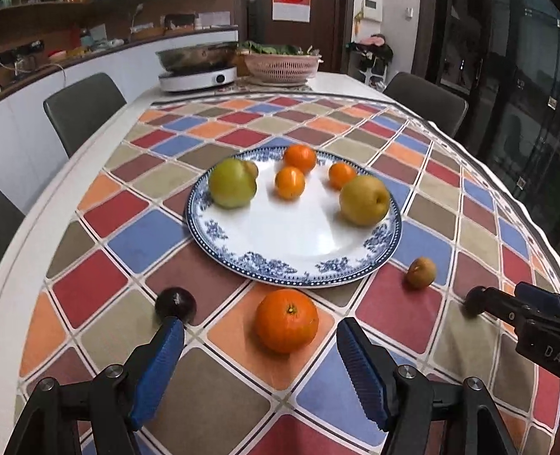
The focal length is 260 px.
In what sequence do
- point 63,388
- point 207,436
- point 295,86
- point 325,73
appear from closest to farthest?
1. point 63,388
2. point 207,436
3. point 295,86
4. point 325,73

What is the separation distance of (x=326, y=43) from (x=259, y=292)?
2.50 metres

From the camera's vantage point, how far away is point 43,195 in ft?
0.92

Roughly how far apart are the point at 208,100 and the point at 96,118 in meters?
0.41

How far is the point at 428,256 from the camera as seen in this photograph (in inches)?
8.92

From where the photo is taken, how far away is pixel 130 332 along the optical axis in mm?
153

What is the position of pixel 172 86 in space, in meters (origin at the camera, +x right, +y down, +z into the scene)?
(-0.299, -0.417, 0.616)

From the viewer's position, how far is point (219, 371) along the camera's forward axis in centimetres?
14.2

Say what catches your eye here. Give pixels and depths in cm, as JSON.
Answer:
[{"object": "small brownish fruit", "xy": [420, 272], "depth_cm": 18.7}, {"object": "blue-patterned plate", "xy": [292, 277], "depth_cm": 18.5}, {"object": "yellow pear", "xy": [364, 200], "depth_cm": 21.9}, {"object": "green apple", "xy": [232, 182], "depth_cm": 22.9}, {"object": "loose orange", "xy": [286, 320], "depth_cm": 14.1}]

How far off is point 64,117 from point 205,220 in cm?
69.5

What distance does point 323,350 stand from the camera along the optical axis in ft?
0.52

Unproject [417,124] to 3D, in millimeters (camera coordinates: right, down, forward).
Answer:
(358, -275, 560)

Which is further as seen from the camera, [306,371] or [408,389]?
[306,371]

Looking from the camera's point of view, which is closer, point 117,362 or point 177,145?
point 117,362

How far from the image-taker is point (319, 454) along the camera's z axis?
0.10 metres

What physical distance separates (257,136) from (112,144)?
28.2 cm

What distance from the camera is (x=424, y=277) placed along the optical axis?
18.5cm

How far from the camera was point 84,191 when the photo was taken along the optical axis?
0.28m
